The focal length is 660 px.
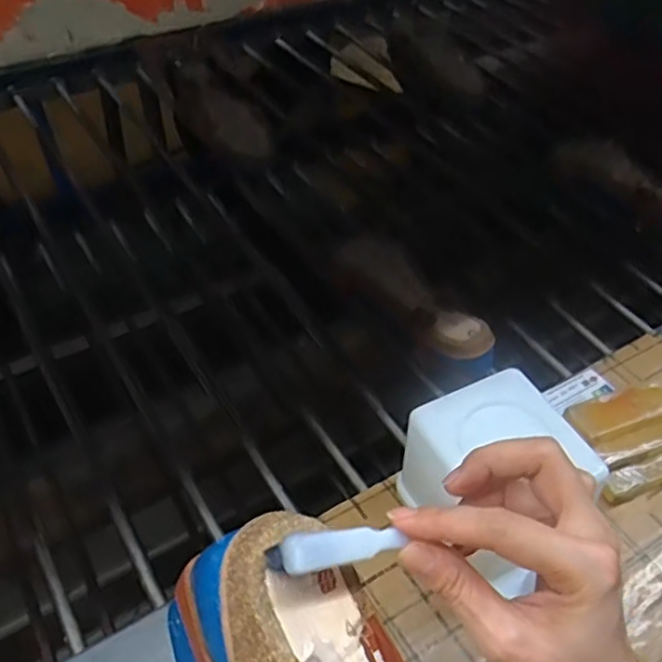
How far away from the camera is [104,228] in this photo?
3.024 feet

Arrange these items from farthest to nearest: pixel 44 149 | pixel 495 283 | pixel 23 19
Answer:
pixel 44 149 → pixel 495 283 → pixel 23 19

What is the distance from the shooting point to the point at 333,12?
1.310m

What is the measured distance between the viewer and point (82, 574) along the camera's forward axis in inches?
31.16

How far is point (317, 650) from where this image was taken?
232mm

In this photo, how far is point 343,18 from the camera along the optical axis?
51.75 inches

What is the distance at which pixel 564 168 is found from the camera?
2.976ft

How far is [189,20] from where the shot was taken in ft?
0.858

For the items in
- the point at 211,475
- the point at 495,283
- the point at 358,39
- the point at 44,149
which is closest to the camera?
the point at 495,283

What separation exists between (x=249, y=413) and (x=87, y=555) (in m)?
0.283

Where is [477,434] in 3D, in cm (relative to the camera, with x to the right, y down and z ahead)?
(9.8, 7.0, 43.3)

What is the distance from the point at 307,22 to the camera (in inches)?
51.69

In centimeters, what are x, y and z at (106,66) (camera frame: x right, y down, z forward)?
(-35.8, -42.2, 113.9)

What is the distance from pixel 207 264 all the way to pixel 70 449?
32.0 centimetres

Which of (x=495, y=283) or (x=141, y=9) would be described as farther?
(x=495, y=283)

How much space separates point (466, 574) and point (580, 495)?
0.057 metres

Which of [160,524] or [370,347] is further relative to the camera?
[370,347]

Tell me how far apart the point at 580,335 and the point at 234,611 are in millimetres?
577

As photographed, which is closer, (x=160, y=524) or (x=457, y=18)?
(x=160, y=524)

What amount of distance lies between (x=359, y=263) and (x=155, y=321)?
35.9 centimetres

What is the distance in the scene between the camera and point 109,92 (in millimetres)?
1103

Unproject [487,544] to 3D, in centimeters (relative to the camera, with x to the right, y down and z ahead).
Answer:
(5.9, 8.0, 23.9)

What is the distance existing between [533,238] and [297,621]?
705 millimetres
